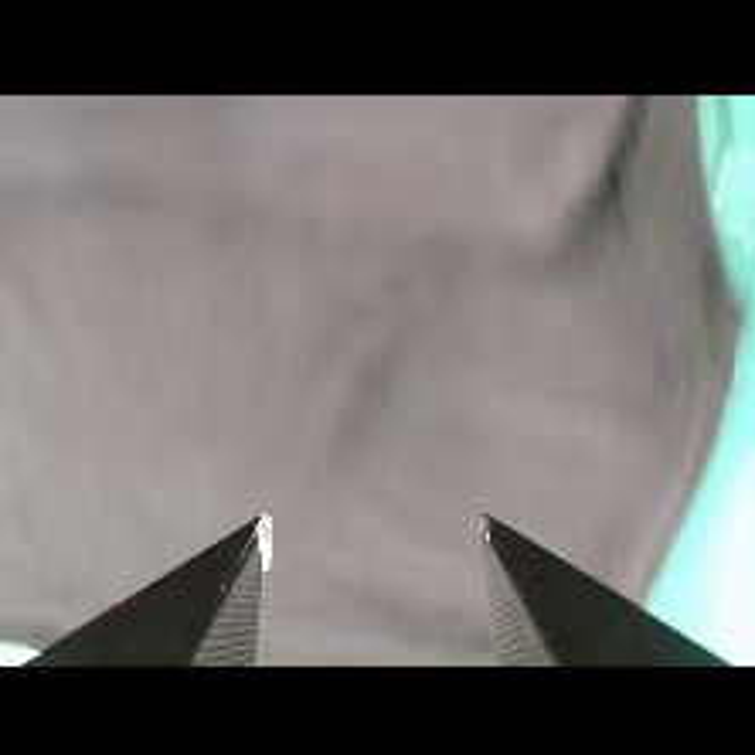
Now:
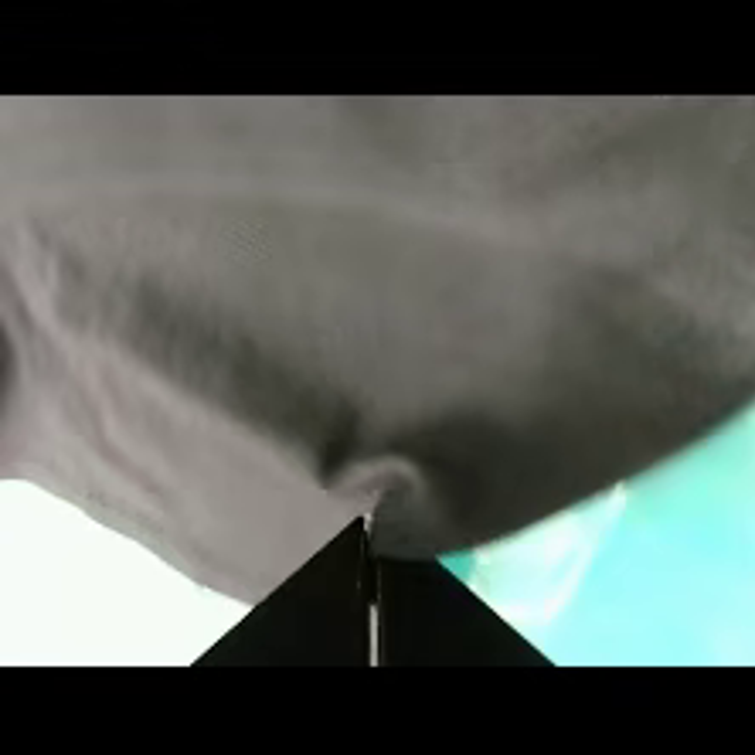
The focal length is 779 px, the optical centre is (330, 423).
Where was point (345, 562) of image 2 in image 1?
on the gripper
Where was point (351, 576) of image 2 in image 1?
on the gripper
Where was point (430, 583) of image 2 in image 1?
on the gripper
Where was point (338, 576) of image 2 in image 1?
on the gripper
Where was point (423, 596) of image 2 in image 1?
on the gripper
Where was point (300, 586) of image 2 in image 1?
on the gripper
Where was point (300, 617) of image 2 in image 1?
on the gripper
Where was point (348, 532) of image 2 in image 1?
on the gripper
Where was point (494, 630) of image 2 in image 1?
on the gripper
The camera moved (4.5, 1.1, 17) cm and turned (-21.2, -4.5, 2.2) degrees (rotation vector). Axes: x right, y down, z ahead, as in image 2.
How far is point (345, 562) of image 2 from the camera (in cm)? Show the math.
In image 1: it moves with the camera, so can't triangulate
Depth ≈ 14.1 cm
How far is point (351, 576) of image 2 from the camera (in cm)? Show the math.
In image 1: it moves with the camera, so can't triangulate
Depth ≈ 13.5 cm
